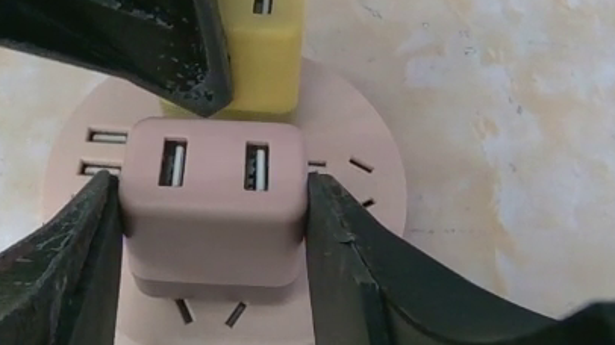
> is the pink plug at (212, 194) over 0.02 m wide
yes
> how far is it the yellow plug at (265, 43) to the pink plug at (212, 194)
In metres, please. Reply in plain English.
0.050 m
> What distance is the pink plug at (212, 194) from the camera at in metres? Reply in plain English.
Around 0.135 m.
